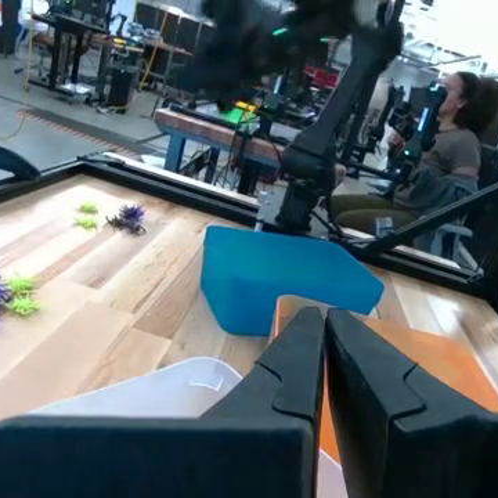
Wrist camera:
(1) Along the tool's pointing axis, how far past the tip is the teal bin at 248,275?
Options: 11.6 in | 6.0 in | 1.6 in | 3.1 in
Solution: 11.6 in
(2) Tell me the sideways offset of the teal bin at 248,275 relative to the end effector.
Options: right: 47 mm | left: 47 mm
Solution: left: 47 mm
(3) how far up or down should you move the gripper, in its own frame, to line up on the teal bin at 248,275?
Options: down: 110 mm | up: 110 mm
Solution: down: 110 mm
